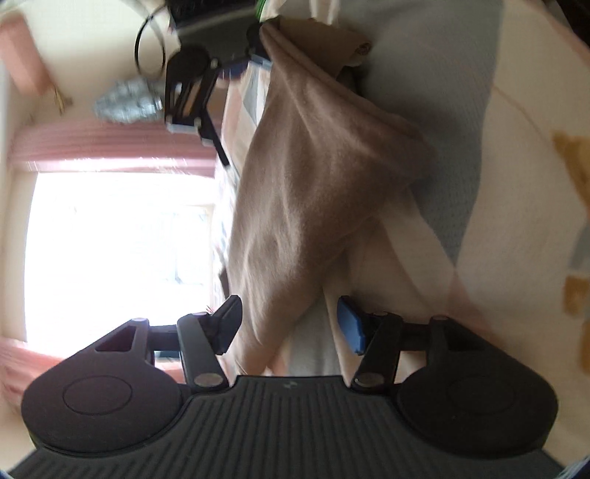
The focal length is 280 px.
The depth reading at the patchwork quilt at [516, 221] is 7 cm.
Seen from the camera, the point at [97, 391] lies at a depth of 5 cm.
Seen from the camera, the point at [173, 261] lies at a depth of 278 cm.
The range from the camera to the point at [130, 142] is 189 cm.
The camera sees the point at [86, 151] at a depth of 176 cm.
